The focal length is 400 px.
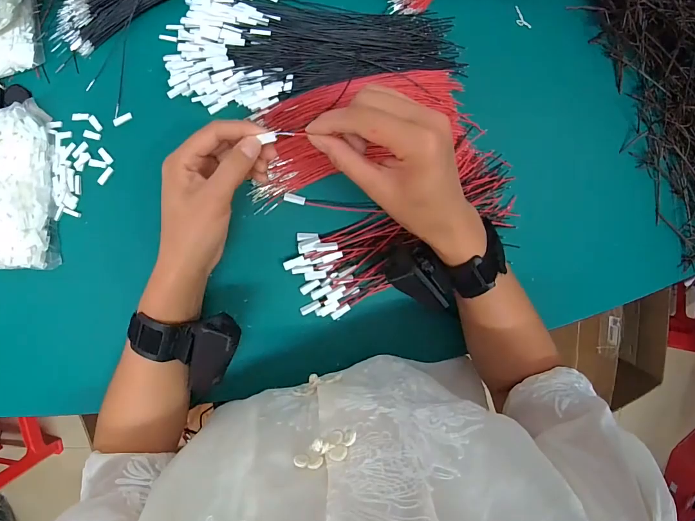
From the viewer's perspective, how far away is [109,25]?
0.978 feet

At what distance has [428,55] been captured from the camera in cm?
37.0

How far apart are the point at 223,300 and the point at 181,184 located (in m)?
0.140

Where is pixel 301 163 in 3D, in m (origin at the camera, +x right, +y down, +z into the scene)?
(-0.039, -0.087, 0.349)

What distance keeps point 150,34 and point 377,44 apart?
0.228 m

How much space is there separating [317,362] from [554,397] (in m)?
0.225

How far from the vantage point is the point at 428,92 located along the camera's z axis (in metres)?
0.375

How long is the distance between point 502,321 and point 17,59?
21.63 inches

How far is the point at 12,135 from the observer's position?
278mm

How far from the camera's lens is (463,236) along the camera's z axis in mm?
278

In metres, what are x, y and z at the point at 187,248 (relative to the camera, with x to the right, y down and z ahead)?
(-0.114, -0.010, 0.267)

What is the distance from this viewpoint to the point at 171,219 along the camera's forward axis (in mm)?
265

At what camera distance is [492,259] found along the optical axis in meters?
0.292

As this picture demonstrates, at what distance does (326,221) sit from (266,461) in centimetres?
21.4

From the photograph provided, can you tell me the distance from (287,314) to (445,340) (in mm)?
159

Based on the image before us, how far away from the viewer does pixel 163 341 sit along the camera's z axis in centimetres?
28.4

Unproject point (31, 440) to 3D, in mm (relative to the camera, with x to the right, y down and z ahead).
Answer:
(-935, 564, 833)

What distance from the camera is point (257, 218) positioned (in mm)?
354
